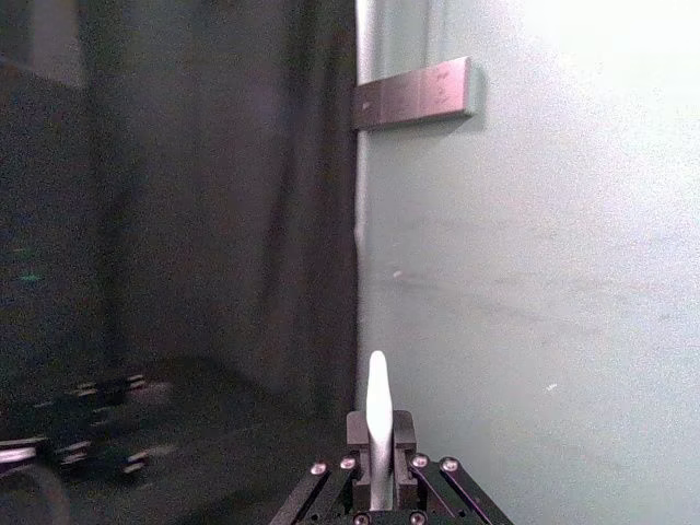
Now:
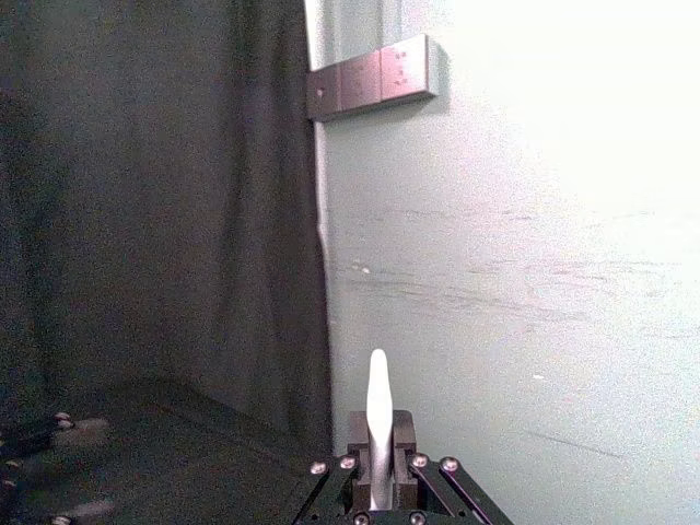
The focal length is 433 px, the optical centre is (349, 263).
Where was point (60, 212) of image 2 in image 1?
[130, 203]
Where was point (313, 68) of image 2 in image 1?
[360, 82]
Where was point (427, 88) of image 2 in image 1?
[465, 107]
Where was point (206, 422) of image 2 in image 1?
[244, 398]
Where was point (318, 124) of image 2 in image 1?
[362, 134]
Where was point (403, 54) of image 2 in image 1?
[444, 74]
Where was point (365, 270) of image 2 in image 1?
[396, 273]
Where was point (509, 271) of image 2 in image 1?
[531, 284]
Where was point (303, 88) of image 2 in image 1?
[350, 100]
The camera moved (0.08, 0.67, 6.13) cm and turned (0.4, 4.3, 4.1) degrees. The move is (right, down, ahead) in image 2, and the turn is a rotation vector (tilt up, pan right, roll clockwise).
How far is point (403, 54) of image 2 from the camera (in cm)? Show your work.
Match in image 1: (444, 74)
Lens distortion: small
With the camera's turn undone = (444, 74) rotated by (-0.4, -4.3, -4.1) degrees = (397, 75)
Parallax in y = 75 - 54 = 21 px
Pixels from centre = 75 - 263 = -188 px
Depth = (focal length × move down - pixels from centre × move ahead) / parallax = (433 × 0.67 - (-188) × 6.13) / 21 = (290.11 - (-1152.44)) / 21 = 1442.55 / 21 = 68.7 cm
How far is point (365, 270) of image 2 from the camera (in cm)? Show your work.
Match in image 1: (396, 273)
Lens distortion: small
With the camera's turn undone = (396, 273) rotated by (-0.4, -4.3, -4.1) degrees = (364, 274)
Parallax in y = 274 - 270 = 4 px, too small to triangulate
Depth by eye ≈ 81.9 cm
